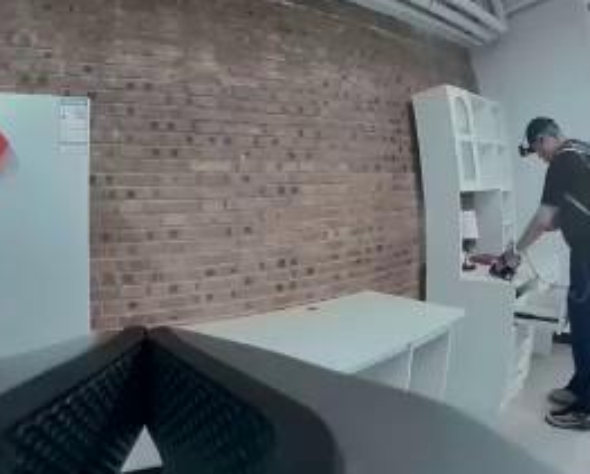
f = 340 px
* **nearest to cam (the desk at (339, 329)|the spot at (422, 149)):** The desk at (339, 329).
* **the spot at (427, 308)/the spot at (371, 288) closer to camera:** The spot at (427, 308).
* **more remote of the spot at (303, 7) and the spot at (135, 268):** The spot at (303, 7).
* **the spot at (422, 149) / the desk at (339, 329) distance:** 1.32 m.
